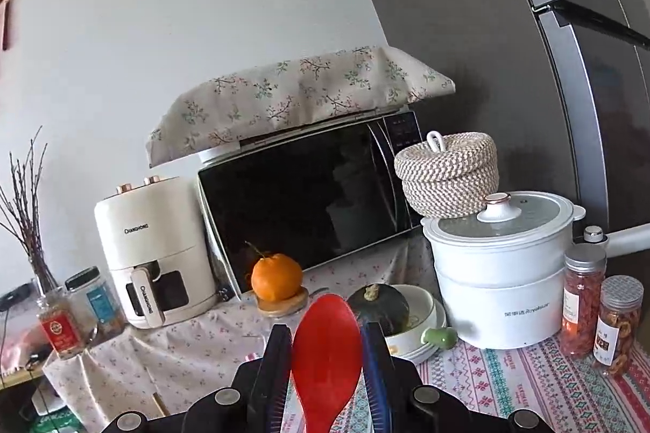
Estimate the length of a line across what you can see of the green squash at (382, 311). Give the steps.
True span: about 7.9 cm
Edges: (369, 285), (393, 334)
Apparent span = sqrt((393 - 369)^2 + (334 - 285)^2) = 55 px
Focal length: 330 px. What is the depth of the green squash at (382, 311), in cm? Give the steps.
Depth = focal length * true span / apparent span = 330 * 7.9 / 55 = 47.4 cm
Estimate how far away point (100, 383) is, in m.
0.559
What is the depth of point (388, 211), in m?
0.664
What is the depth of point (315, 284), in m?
0.672
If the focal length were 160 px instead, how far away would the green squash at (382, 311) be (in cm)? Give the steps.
Depth = focal length * true span / apparent span = 160 * 7.9 / 55 = 23.0 cm
